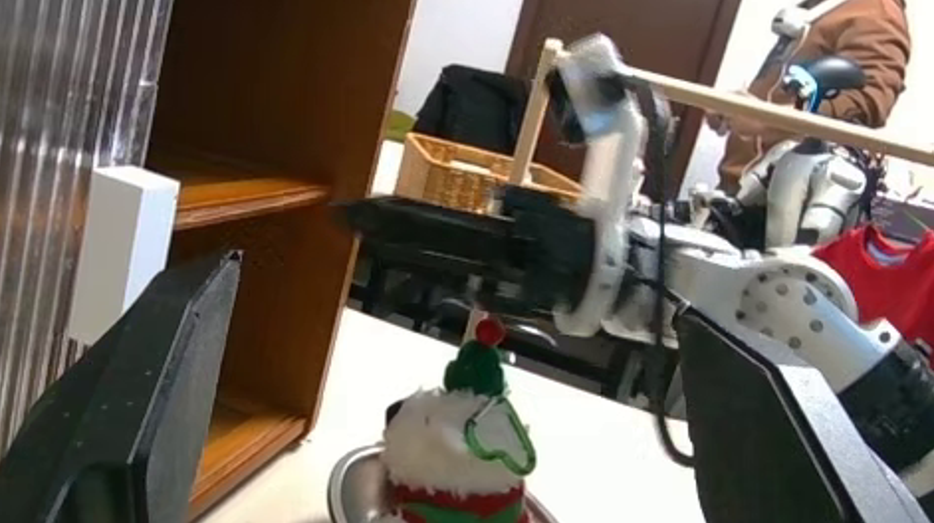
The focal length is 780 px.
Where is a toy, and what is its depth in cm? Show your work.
Location: (461, 456)
Endpoints: (386, 477), (535, 466)
Size in the image = √((535 − 386)² + (477 − 466)²) = 149 px
True size ≈ 7.2 cm
Distance = focal length × true size ÷ size in the image = 780 × 7.2 ÷ 149 = 37.7 cm
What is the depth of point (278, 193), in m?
0.39
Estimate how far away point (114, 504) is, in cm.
7.0
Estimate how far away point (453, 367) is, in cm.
36.0
